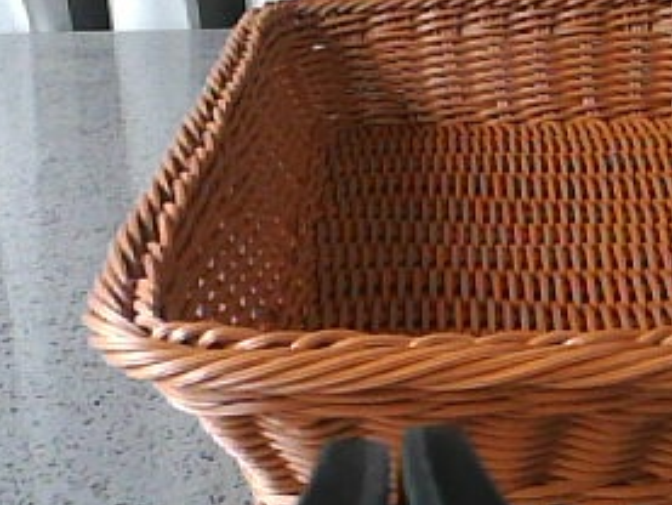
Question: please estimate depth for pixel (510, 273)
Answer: About 401 millimeters.

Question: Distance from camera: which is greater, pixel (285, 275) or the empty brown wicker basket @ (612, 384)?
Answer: Pixel (285, 275) is the farther one.

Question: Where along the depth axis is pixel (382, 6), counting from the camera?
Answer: 535 millimeters, roughly.

